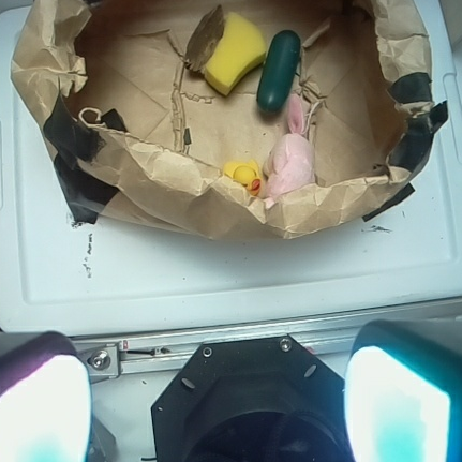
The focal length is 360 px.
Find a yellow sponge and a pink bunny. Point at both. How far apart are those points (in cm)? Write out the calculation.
Yellow sponge: at (241, 46), depth ~ 27.5 cm
Pink bunny: at (289, 164), depth ~ 25.3 cm
Offset across the image ~ 10.3 cm
Depth offset = 27.5 - 25.3 = 2.2 cm
Straight-line distance = sqrt(offset across the image**2 + depth offset**2) = sqrt(10.3**2 + 2.2**2) = 10.5 cm
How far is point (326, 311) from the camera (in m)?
0.283
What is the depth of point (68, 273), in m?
0.286
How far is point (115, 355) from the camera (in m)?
0.278
